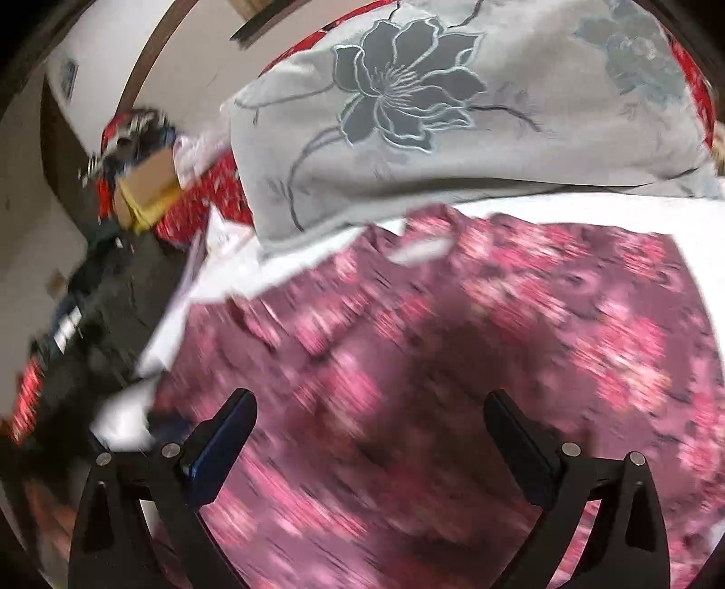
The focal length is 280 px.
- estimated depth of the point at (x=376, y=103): 21.8 centimeters.
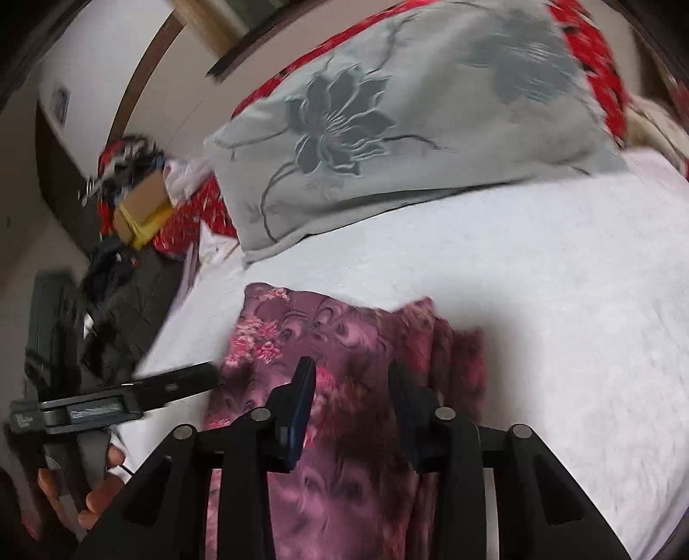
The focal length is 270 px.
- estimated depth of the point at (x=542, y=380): 12.5 centimeters.
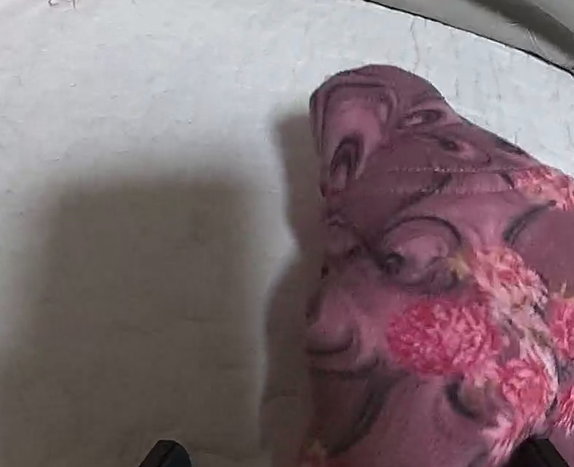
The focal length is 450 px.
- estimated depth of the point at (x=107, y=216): 14.4 centimeters.
